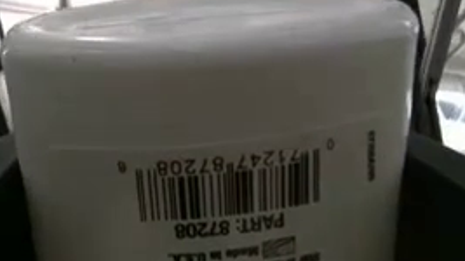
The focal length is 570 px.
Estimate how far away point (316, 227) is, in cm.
7.5
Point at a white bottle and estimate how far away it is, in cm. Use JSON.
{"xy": [213, 105], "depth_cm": 6.9}
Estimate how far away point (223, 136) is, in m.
0.070
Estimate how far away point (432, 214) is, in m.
0.085
